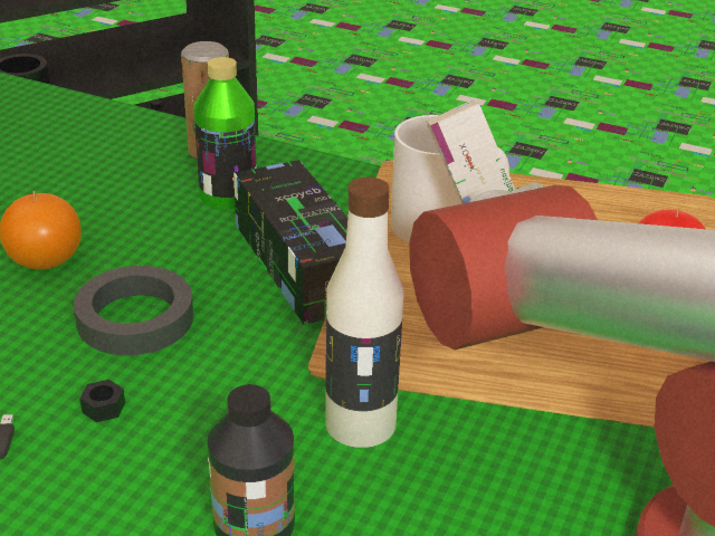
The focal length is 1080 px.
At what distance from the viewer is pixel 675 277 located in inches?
25.46

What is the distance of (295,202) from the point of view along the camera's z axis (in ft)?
3.531

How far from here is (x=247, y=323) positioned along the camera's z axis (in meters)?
1.023

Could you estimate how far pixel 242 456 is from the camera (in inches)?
29.35

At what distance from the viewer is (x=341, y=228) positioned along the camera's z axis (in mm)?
1039

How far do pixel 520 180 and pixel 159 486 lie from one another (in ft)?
1.977

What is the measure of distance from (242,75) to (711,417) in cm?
168.2

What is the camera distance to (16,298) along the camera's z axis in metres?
1.046

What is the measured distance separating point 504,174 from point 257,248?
0.893ft

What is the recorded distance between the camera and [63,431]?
2.939 ft

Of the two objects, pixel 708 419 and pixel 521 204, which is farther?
pixel 521 204

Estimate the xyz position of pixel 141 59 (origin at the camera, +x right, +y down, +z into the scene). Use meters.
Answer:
(-0.434, -0.418, 2.158)

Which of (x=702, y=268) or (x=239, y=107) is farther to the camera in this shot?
(x=239, y=107)

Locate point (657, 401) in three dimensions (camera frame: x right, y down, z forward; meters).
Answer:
(0.201, 0.089, 0.721)

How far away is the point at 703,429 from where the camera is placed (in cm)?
68.0

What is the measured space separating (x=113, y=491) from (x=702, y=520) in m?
0.439

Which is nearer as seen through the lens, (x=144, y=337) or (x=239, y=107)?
(x=144, y=337)
